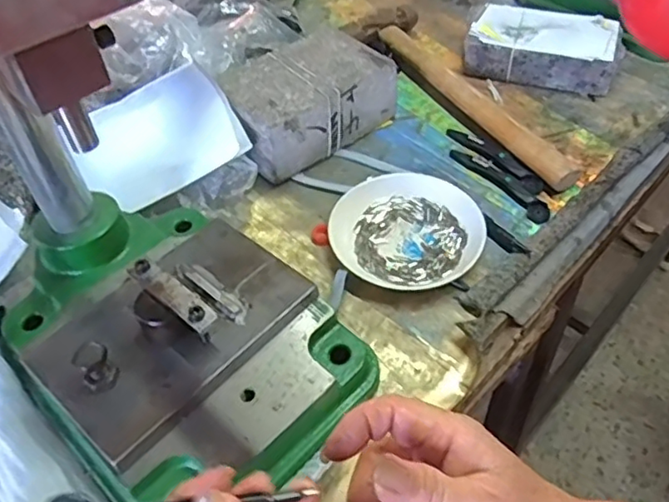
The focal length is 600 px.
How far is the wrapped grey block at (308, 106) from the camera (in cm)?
56.5
